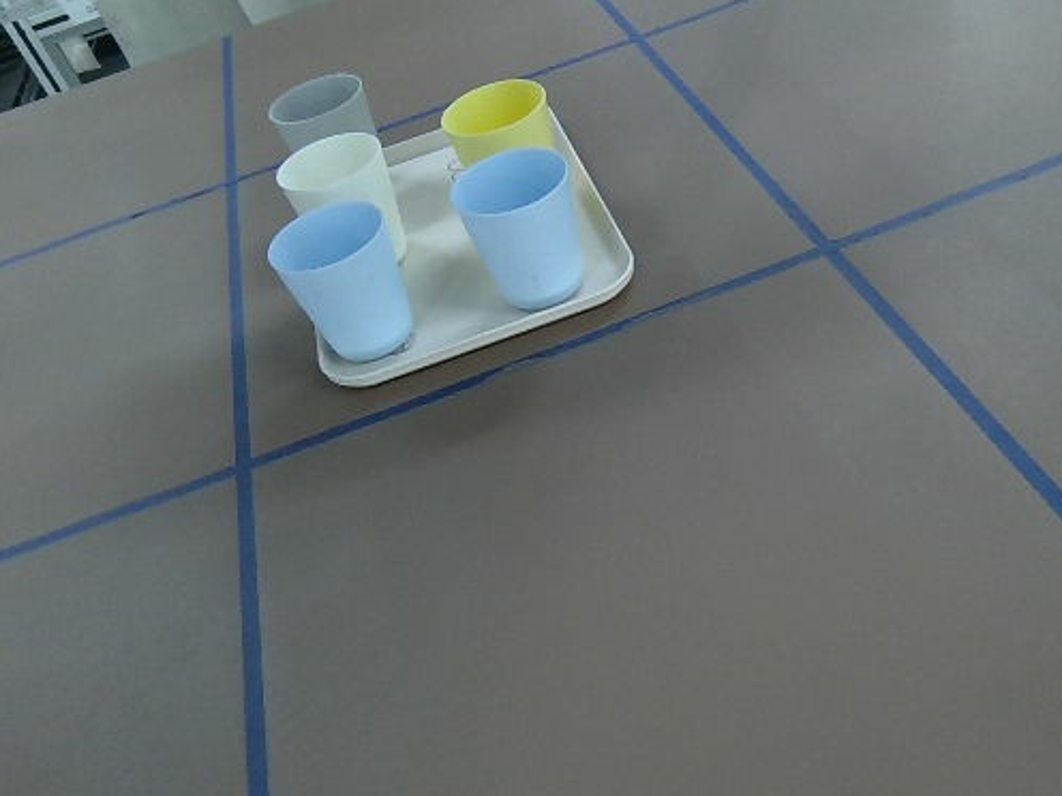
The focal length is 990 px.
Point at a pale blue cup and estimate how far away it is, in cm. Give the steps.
Location: (330, 255)
Endpoints: (313, 212), (384, 353)
Size in the image = √((384 - 313)² + (353 - 212)²) = 158 px
Physical size ≈ 10.2 cm
Distance = focal length × physical size / size in the image = 990 × 10.2 / 158 = 63.9 cm
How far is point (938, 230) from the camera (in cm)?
63.1
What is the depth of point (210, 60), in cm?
114.2
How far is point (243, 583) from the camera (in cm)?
54.9
